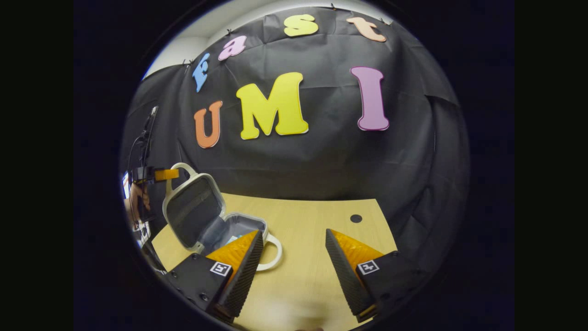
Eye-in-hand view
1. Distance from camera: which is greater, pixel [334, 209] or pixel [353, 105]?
Farther: pixel [334, 209]
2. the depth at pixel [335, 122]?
Estimated at 0.599 m.
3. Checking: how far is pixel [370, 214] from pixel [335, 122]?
Roughly 0.499 m in a straight line.
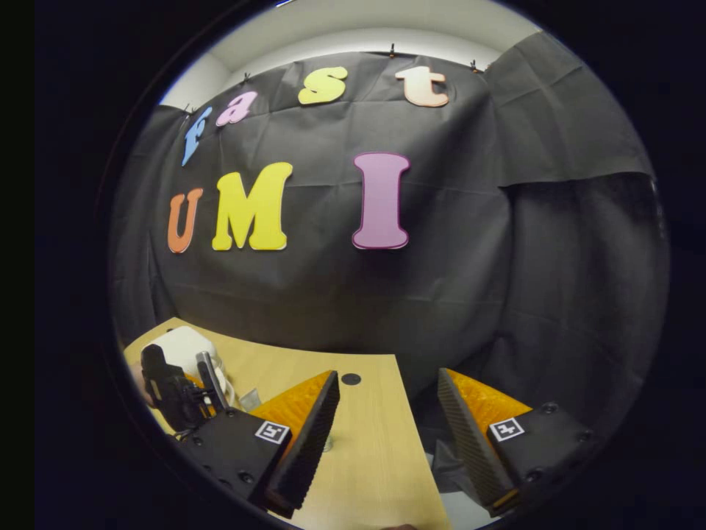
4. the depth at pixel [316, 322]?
Estimated at 0.781 m.
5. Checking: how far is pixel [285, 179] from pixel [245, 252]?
Roughly 0.303 m in a straight line.
